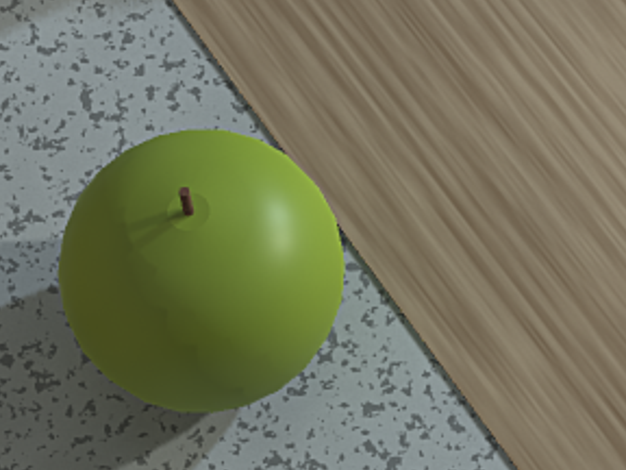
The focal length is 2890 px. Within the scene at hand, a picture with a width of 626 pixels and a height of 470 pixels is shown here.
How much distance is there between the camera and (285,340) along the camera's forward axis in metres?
0.679

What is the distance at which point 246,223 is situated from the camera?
0.673 metres

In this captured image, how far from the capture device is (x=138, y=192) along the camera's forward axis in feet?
2.224

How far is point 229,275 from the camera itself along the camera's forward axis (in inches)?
26.34

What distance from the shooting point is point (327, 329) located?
2.275 ft

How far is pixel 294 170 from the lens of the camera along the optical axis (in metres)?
0.691

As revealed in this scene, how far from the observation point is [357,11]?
0.766 metres

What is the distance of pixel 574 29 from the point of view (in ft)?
2.491

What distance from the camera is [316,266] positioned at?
0.681 metres
